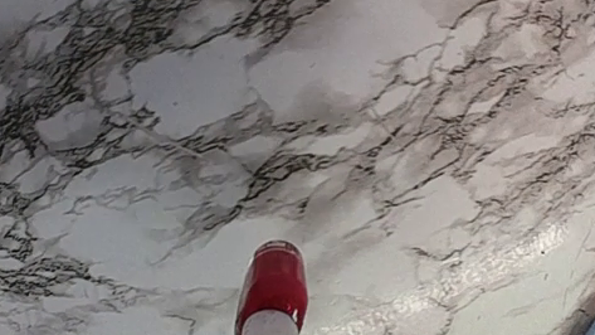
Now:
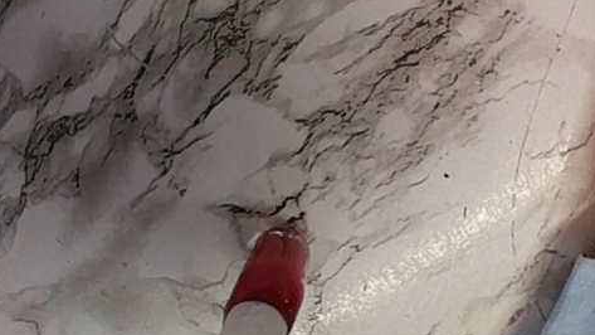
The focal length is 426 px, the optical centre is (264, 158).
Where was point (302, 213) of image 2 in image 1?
[460, 262]
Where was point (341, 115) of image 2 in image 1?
[501, 203]
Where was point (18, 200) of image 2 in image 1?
[229, 211]
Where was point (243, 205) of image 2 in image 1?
[426, 250]
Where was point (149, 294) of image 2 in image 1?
[329, 306]
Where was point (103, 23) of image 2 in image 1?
[367, 93]
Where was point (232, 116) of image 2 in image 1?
[439, 189]
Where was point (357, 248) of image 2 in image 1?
[483, 290]
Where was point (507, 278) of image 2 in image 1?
[555, 324]
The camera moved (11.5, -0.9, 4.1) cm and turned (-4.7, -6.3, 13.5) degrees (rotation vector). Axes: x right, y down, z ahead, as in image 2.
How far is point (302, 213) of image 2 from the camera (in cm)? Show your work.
Same point in image 1: (460, 262)
Lens distortion: too large to triangulate
Depth ≈ 14.5 cm
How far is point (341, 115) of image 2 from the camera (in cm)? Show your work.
Same point in image 1: (501, 203)
Lens distortion: too large to triangulate
Depth ≈ 13.6 cm
